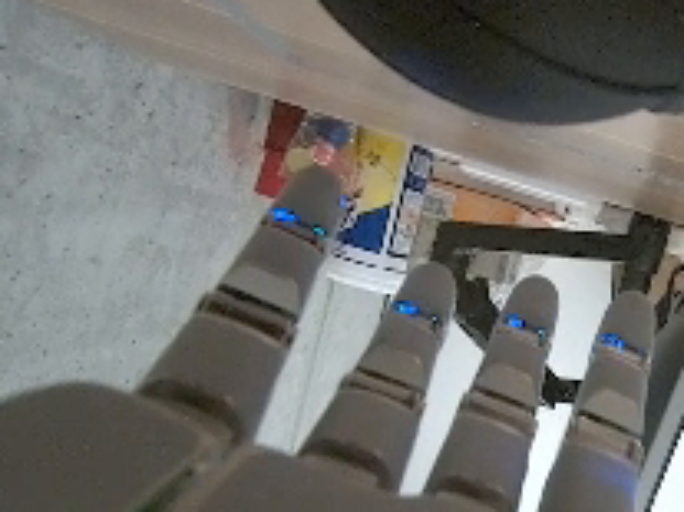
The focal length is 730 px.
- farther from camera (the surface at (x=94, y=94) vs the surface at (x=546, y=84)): surface at (x=94, y=94)
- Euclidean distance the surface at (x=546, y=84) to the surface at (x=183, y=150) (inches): 34.6
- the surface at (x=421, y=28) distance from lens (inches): 4.5
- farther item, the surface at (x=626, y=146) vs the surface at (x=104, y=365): surface at (x=104, y=365)
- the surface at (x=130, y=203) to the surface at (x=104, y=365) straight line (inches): 6.6
